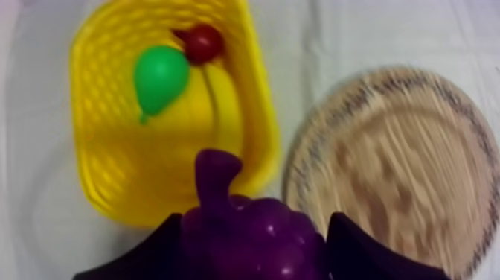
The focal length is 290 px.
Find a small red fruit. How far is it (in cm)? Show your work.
Location: (203, 42)
Opposite edges: (184, 49), (220, 32)
Apparent span = √((220 - 184)² + (49 - 32)²) = 40 px
Physical span ≈ 4.9 cm
Depth = focal length × physical span / apparent span = 290 × 4.9 / 40 = 35.5 cm
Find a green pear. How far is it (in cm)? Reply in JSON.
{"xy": [160, 74], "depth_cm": 31.9}
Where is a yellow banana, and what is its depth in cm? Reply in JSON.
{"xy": [215, 104], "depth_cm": 35.4}
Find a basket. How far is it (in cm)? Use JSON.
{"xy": [171, 164], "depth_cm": 35.1}
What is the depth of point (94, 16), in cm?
26.8
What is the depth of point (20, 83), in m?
0.411
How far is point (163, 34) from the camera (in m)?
0.345
